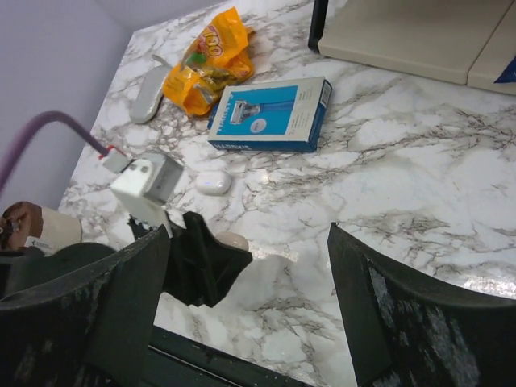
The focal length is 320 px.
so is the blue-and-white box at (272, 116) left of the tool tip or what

No

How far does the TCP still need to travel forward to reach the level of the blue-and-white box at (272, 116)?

338 mm

